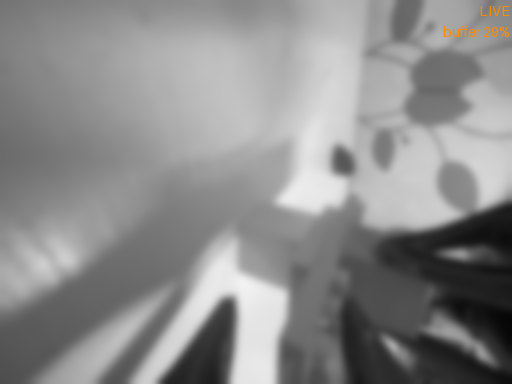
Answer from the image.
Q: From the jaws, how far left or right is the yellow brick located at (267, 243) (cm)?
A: 1.2 cm to the left.
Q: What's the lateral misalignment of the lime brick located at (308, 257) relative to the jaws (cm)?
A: 0.8 cm to the right.
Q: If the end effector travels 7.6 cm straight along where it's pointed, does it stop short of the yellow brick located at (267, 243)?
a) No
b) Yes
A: a
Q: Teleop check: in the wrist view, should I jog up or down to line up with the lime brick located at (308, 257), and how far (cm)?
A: 1.4 cm up.
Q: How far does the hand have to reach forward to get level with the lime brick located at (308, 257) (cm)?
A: 1.4 cm.
